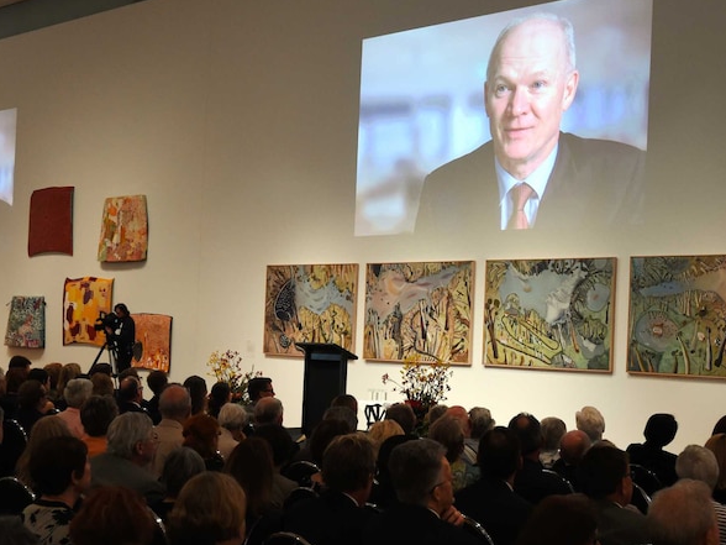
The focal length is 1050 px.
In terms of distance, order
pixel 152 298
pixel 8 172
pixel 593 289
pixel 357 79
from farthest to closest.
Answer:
1. pixel 8 172
2. pixel 152 298
3. pixel 357 79
4. pixel 593 289

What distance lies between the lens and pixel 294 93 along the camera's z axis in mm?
14320

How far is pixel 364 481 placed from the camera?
14.5 feet

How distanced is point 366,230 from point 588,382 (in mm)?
3615

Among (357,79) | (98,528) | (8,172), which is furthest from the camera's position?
(8,172)

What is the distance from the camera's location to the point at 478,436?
752 centimetres

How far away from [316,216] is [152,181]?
11.8 ft

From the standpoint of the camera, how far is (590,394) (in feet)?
36.2

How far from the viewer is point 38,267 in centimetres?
1798

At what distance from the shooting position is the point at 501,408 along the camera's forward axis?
11747 mm

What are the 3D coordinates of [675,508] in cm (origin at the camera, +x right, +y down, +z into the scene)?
(101, 76, 346)

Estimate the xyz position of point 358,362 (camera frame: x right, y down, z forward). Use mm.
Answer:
(-55, 1123, 13145)

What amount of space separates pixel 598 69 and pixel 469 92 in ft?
5.42

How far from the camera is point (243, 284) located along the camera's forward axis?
14.7 m

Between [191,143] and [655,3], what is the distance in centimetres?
735

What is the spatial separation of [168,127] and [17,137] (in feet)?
13.5

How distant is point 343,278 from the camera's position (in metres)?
13.4

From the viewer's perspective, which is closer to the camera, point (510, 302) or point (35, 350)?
point (510, 302)

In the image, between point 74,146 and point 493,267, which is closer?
point 493,267

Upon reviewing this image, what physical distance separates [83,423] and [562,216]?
665 centimetres

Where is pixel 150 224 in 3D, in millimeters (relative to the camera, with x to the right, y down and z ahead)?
(-3300, -747, 16197)

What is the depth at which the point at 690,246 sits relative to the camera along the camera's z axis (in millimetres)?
10484

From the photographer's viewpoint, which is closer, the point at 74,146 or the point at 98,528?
the point at 98,528
